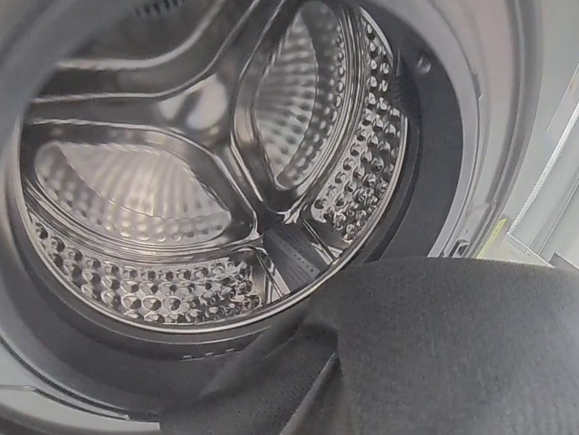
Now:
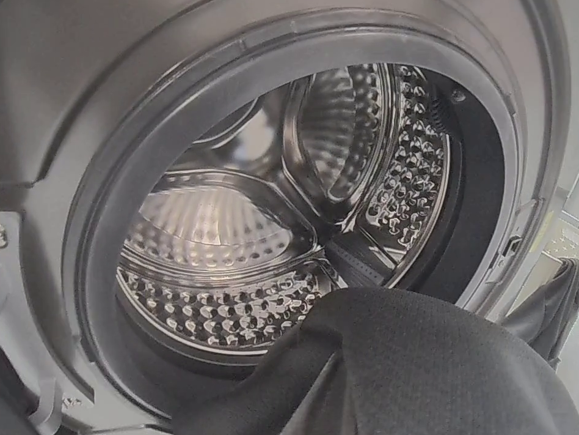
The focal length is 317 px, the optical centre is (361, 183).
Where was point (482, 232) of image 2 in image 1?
[428, 230]
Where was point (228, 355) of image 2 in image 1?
[142, 329]
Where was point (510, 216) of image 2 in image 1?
[460, 216]
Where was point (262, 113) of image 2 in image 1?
[217, 78]
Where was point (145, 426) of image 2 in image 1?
[30, 389]
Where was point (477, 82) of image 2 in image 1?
[446, 47]
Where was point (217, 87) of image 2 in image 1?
out of view
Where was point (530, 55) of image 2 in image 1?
[504, 38]
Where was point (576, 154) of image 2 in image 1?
[537, 163]
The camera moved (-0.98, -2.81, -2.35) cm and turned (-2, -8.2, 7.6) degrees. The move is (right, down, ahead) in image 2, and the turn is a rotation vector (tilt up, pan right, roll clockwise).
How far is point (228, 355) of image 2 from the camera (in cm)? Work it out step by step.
In image 1: (142, 329)
Lens distortion: too large to triangulate
Estimated depth ≈ 25.8 cm
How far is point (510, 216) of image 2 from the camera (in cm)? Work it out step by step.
In image 1: (460, 216)
Lens distortion: too large to triangulate
Estimated depth ≈ 27.8 cm
